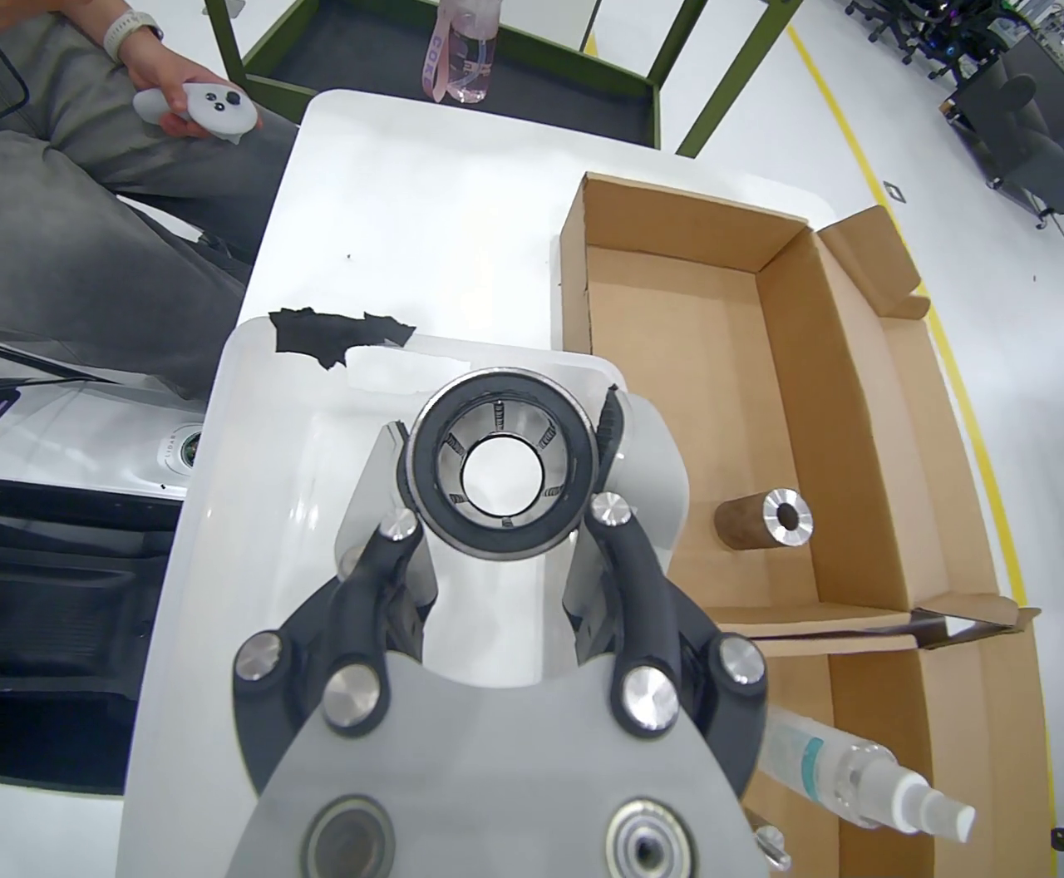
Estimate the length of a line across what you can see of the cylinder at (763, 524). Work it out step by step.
Physical size: about 3.7 cm
Edges: (761, 493), (765, 548)
Size in the image = sqrt((765 - 761)^2 + (548 - 493)^2) = 55 px
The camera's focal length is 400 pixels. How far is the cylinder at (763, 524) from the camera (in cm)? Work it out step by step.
Depth = focal length * physical size / size in the image = 400 * 3.7 / 55 = 26.9 cm
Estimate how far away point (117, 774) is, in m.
0.379
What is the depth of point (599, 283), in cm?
35.1
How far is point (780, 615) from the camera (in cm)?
24.6
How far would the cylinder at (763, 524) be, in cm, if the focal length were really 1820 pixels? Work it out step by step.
Depth = focal length * physical size / size in the image = 1820 * 3.7 / 55 = 122.4 cm
